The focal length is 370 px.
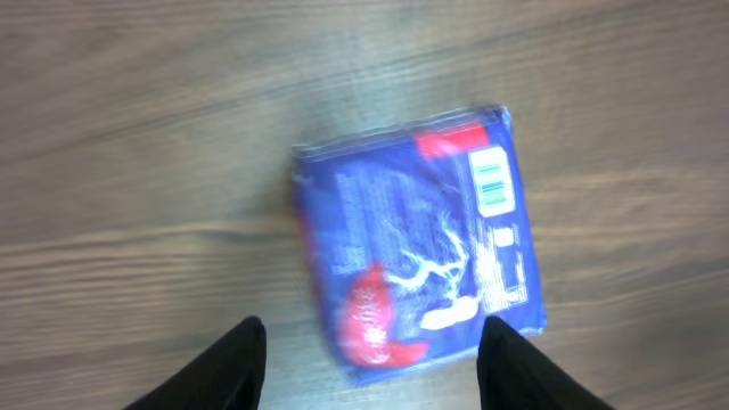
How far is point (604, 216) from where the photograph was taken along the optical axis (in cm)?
27.9

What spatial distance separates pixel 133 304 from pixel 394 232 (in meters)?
0.182

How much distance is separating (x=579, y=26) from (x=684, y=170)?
0.139 metres

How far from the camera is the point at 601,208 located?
0.278 meters

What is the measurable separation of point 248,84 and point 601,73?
0.252 m

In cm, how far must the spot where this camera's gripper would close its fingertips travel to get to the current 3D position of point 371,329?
11.8

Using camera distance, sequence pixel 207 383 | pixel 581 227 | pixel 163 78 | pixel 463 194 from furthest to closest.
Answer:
pixel 581 227
pixel 163 78
pixel 463 194
pixel 207 383

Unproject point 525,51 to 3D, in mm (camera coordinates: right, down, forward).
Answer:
(114, -110, 261)

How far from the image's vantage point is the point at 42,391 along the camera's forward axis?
0.242 m

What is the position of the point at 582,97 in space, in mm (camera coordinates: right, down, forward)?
(159, -80, 269)

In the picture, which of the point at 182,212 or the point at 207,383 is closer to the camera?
the point at 207,383

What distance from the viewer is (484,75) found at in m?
0.259

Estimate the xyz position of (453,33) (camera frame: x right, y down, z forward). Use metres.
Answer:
(0.061, -0.119, 0.253)

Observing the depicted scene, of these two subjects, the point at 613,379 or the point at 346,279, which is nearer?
the point at 346,279

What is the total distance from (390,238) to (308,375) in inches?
5.14

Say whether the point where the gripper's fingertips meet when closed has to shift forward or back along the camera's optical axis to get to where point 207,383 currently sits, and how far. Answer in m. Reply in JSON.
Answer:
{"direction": "back", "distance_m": 0.030}

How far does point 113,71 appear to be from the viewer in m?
0.230

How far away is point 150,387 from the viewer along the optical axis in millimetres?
250

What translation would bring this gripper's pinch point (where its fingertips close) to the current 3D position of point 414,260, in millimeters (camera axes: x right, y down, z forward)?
(28, -4, 109)

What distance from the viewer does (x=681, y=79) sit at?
0.277 meters

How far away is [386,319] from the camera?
0.679 ft

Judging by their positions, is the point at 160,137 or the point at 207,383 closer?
the point at 207,383

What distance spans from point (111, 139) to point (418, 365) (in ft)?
0.772

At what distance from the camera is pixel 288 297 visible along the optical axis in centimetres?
25.6

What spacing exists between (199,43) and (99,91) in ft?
0.227

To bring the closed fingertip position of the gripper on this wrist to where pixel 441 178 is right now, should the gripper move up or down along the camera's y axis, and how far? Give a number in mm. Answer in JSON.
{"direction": "up", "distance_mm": 49}

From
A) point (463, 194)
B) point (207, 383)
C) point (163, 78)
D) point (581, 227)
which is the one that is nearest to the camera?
point (207, 383)
